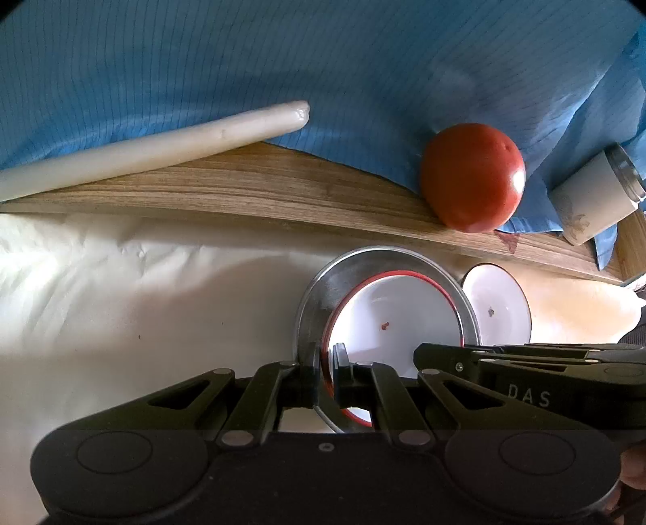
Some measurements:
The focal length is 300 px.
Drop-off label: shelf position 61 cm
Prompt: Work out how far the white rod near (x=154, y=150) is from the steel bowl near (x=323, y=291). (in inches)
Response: 5.0

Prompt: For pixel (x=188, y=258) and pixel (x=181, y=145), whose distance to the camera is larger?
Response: pixel (x=188, y=258)

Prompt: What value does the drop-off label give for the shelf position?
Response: The label gives a shelf position of 61 cm.

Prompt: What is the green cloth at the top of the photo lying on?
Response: The cloth is blue; it's over wood.

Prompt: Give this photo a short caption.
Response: Robot gripper above kitchen items

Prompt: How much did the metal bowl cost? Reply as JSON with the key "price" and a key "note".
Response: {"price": null, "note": "The photo can't show what the bowl cost."}

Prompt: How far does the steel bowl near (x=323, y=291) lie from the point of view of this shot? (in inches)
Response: 6.8

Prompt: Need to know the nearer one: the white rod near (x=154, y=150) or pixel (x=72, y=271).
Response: white rod near (x=154, y=150)

